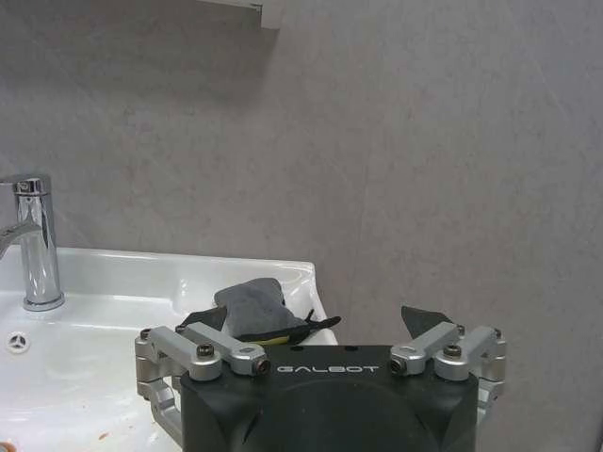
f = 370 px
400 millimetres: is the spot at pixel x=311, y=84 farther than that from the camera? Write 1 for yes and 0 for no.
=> 1
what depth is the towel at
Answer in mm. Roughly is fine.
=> around 494 millimetres
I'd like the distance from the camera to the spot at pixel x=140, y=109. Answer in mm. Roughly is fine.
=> around 552 millimetres
